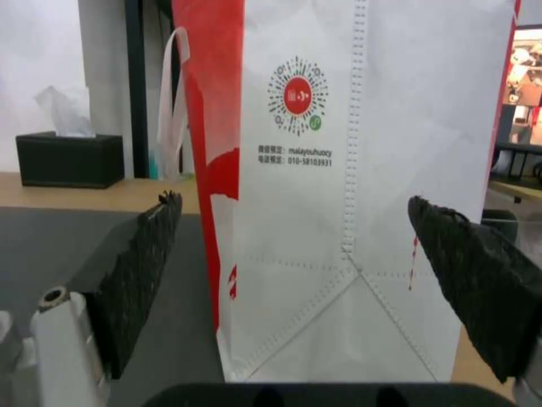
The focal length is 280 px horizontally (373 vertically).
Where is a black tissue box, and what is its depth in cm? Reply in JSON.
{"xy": [53, 160], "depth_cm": 70.0}
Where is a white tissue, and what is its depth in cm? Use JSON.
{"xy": [66, 108], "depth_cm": 71.9}
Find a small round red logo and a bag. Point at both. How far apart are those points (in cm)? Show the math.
Small round red logo: pixel (298, 92), depth ≈ 20.7 cm
Bag: pixel (333, 111), depth ≈ 20.5 cm
Offset in the image plane ≈ 2.9 cm
Depth offset = 20.7 - 20.5 = 0.2 cm
Distance = sqrt(offset in the image plane^2 + depth offset^2) = sqrt(2.9^2 + 0.2^2) = 2.9 cm
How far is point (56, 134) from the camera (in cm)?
73.1
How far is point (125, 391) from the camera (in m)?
0.24
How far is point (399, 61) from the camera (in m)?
0.20
